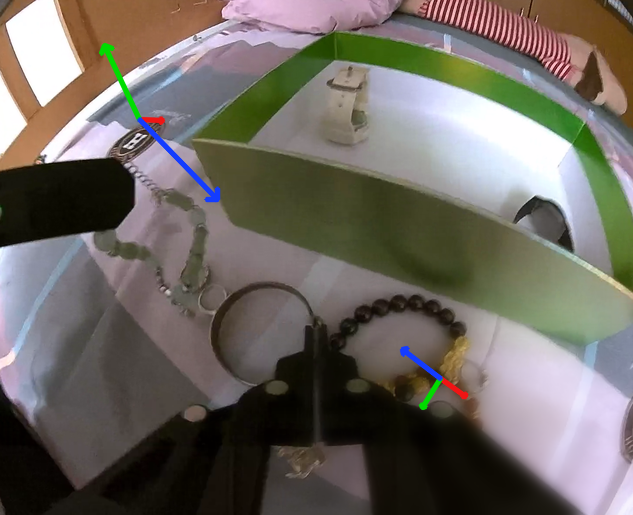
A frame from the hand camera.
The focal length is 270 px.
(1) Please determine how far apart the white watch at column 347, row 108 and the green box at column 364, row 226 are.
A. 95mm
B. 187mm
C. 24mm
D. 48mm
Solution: A. 95mm
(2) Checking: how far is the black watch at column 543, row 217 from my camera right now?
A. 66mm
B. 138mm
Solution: B. 138mm
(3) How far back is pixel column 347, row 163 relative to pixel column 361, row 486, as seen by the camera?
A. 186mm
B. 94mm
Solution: B. 94mm
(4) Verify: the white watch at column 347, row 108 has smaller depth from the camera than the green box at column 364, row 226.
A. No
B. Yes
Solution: A. No
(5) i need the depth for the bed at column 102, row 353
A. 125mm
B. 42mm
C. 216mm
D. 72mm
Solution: A. 125mm
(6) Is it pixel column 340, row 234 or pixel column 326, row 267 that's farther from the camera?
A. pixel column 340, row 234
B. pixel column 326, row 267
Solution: B. pixel column 326, row 267
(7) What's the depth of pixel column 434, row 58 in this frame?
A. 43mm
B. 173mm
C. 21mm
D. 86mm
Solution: B. 173mm
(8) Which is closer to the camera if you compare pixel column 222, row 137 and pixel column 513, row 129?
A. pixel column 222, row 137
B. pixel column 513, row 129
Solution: A. pixel column 222, row 137
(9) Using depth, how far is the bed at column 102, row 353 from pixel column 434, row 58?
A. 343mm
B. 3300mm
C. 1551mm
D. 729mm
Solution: A. 343mm
